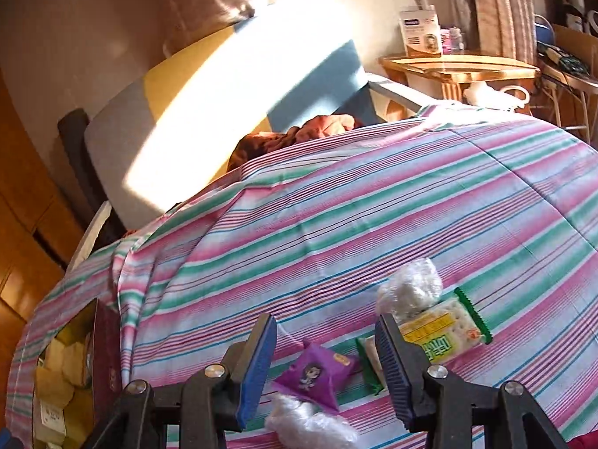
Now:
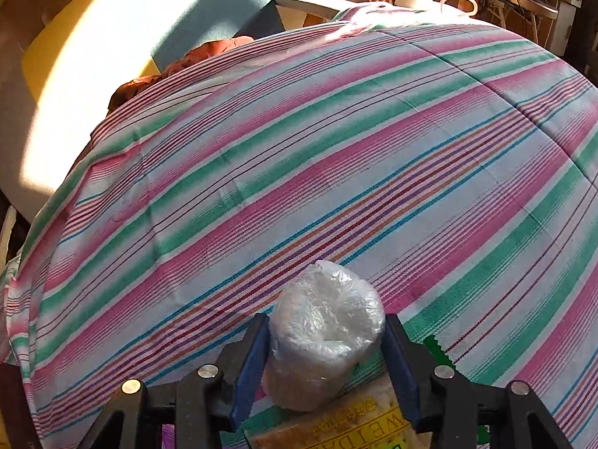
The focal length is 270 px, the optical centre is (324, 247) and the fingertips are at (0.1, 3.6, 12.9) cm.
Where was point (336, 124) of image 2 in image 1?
[420, 195]
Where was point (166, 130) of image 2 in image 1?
[306, 179]
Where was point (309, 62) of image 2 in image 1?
[404, 151]
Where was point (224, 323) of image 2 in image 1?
[353, 287]
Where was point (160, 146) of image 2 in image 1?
[304, 189]
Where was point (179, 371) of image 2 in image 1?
[317, 311]
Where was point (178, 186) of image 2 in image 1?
[322, 215]
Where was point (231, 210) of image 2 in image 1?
[359, 233]
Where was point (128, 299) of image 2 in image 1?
[277, 274]
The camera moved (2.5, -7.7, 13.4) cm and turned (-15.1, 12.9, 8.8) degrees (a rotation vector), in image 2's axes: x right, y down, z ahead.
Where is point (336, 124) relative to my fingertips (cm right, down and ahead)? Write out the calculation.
In image 1: (420, 195)
Lens distortion: too large to triangulate
Depth: about 19.4 cm
Right of the camera: about 0.9 cm
Down from the camera: about -9.6 cm
Offset = (right, down, depth) - fingertips = (0.9, -9.6, 19.4) - (0.1, 3.6, 12.9) = (0.8, -13.2, 6.5) cm
If I closed now, would that point be between the fingertips? no
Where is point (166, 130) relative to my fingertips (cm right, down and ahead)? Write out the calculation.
In image 1: (306, 179)
Lens distortion: too large to triangulate
Depth: about 23.2 cm
Right of the camera: about -16.9 cm
Down from the camera: about -12.6 cm
Offset = (right, down, depth) - fingertips = (-16.9, -12.6, 23.2) - (0.1, 3.6, 12.9) = (-17.0, -16.2, 10.3) cm
If I closed now, would that point be between the fingertips? no
